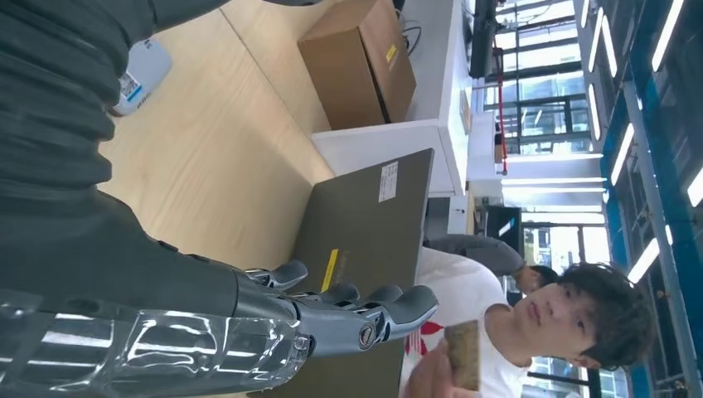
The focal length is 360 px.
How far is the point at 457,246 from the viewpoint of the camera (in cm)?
247.5
